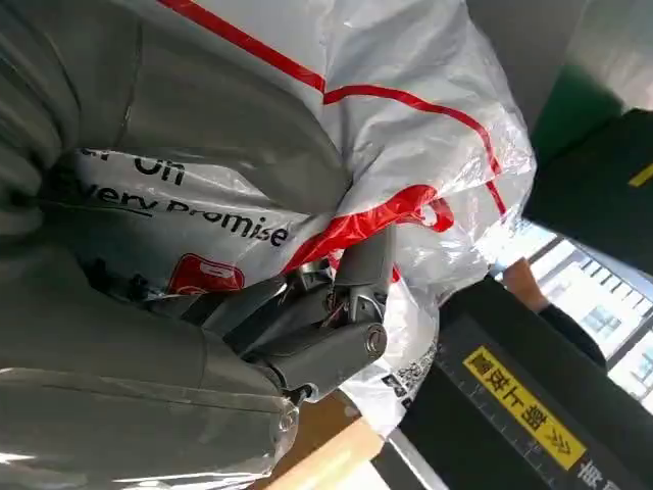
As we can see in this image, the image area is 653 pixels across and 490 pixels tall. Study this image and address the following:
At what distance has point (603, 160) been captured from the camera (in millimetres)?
522

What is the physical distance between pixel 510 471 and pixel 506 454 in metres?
0.010

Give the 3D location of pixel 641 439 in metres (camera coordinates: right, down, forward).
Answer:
(0.215, 0.133, 0.290)

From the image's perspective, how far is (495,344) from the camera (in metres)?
0.340

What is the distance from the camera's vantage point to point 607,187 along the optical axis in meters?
0.494

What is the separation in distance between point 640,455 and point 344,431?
21.5cm

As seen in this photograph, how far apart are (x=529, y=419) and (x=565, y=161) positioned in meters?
0.362

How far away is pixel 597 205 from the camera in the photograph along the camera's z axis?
1.579ft

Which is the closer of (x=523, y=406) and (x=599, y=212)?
(x=523, y=406)

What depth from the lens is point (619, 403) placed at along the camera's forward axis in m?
0.306

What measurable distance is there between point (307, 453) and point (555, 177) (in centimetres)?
42.3

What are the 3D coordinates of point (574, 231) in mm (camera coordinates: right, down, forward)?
(274, -15, 475)

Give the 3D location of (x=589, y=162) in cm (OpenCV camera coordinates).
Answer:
(32.3, -10.1, 52.7)

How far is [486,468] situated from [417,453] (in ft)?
0.149

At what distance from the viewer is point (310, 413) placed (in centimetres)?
37.1

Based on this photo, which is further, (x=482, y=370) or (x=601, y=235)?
(x=601, y=235)

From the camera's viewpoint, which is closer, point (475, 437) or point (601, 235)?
point (475, 437)

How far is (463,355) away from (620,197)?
0.984 ft

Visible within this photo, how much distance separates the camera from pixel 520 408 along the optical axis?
0.308 metres

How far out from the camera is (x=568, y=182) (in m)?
0.515

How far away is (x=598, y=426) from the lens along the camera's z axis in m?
0.297
